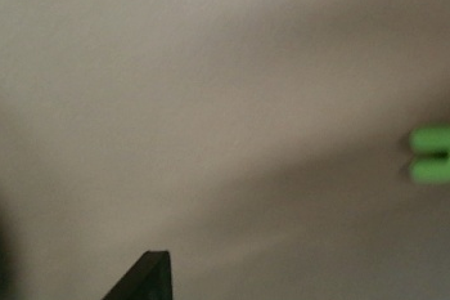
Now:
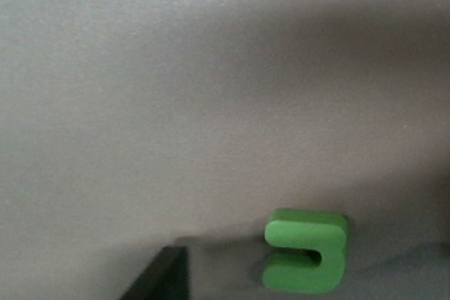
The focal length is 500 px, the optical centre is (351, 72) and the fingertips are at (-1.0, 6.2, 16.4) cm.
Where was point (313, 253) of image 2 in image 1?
[444, 153]
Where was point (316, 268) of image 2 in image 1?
[447, 163]
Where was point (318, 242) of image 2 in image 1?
[448, 145]
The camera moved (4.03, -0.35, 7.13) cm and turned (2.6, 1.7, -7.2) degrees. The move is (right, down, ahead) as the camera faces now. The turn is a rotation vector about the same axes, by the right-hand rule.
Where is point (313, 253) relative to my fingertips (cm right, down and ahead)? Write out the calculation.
Match in image 1: (444, 153)
Lens distortion: small
Without the rotation = (444, 153) rotated by (-2.6, -1.7, 7.2) degrees = (417, 186)
Parallax in x = 417 - 313 = 104 px
Pixels from centre = 417 - 351 = 66 px
Depth = (focal length · move right - pixels from centre · move ahead) / parallax = (500 · 4.03 - 66 · 7.13) / 104 = (2015 - 470.58) / 104 = 1544.42 / 104 = 14.9 cm
Right of the camera = (x - centre x) · depth / focal length = (313 - 351) · 14.9 / 500 = -1.1 cm
Down from the camera = (y - centre y) · depth / focal length = (253 - 72) · 14.9 / 500 = 5.4 cm
Offset = (right, down, depth) - fingertips = (-1.1, 5.4, 14.9) - (-1.0, 6.2, 16.4) = (-0.1, -0.8, -1.5) cm
Between the fingers? yes
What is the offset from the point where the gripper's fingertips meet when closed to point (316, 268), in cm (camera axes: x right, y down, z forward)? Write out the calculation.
Match in image 1: (447, 163)
Lens distortion: small
Without the rotation = (447, 163) rotated by (-2.6, -1.7, 7.2) degrees = (419, 197)
Parallax in x = 419 - 316 = 103 px
Pixels from centre = 419 - 351 = 68 px
Depth = (focal length · move right - pixels from centre · move ahead) / parallax = (500 · 4.03 - 68 · 7.13) / 103 = (2015 - 484.84) / 103 = 1530.16 / 103 = 14.9 cm
Right of the camera = (x - centre x) · depth / focal length = (316 - 351) · 14.9 / 500 = -1.0 cm
Down from the camera = (y - centre y) · depth / focal length = (268 - 72) · 14.9 / 500 = 5.8 cm
Offset = (right, down, depth) - fingertips = (-1.0, 5.8, 14.9) - (-1.0, 6.2, 16.4) = (0.0, -0.4, -1.5) cm
Between the fingers? yes
